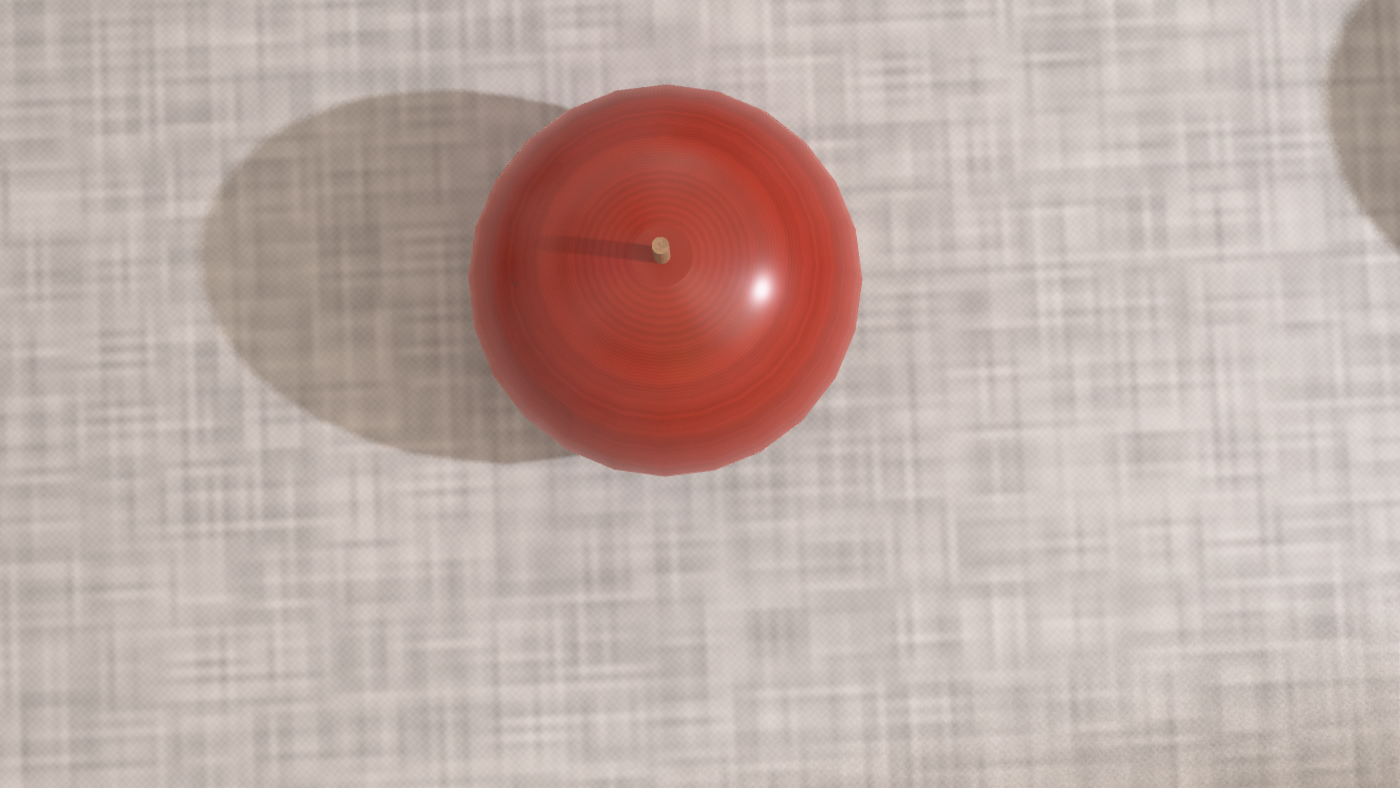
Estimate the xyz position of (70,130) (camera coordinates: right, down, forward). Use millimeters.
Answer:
(-114, -48, 340)

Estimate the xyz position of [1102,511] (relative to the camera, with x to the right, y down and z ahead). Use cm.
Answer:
(7.2, 2.1, 33.5)

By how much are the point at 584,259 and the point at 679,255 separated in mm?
14

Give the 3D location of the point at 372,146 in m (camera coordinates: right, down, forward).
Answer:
(-0.059, -0.045, 0.340)

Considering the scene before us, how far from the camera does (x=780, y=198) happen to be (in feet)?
0.936

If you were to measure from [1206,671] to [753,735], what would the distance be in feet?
0.267

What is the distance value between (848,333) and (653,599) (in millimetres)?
66

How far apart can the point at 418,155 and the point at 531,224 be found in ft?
0.206

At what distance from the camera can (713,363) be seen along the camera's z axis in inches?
11.10

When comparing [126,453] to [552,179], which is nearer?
[552,179]

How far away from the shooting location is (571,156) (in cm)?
28.7

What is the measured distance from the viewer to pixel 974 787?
0.332m

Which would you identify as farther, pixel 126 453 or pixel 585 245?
pixel 126 453

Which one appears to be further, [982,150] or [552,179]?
[982,150]

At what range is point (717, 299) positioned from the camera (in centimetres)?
28.0

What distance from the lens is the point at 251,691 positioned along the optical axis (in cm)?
33.3

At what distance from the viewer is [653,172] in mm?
282

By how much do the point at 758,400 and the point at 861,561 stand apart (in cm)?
5.8

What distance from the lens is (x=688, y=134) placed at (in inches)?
11.25

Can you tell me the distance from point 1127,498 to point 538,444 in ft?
0.348

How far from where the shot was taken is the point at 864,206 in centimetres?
33.9
